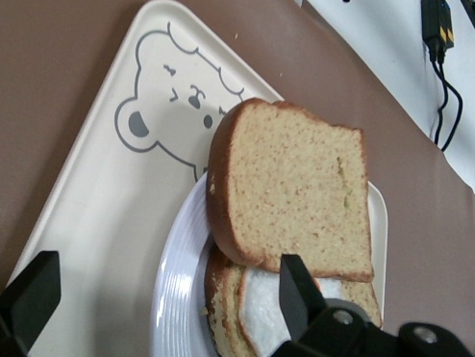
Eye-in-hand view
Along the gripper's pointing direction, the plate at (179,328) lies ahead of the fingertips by 33 mm.
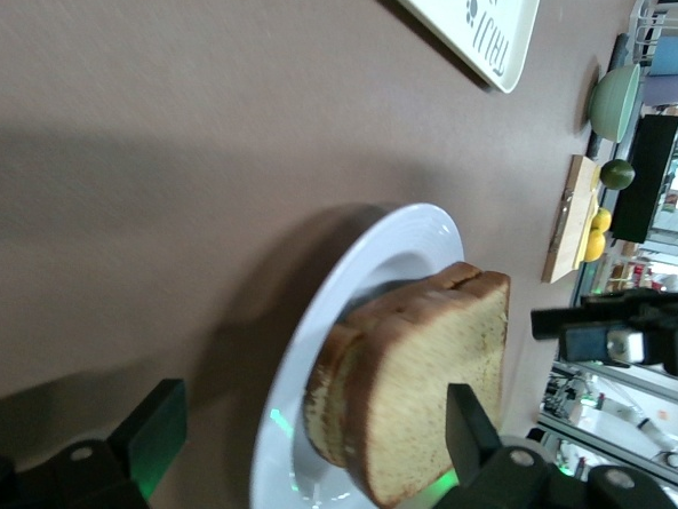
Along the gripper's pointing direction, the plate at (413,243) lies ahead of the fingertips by 102 mm.
